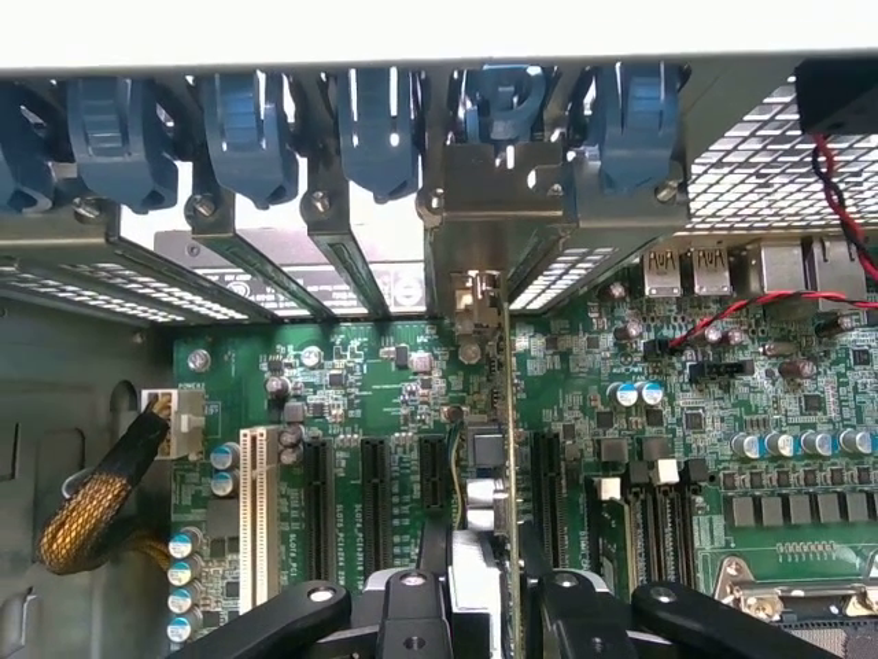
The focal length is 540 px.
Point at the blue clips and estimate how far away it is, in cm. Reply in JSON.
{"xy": [379, 129], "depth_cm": 8.1}
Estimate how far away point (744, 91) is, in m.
0.089
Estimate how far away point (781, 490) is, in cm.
19.7
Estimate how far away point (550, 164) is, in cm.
9.4
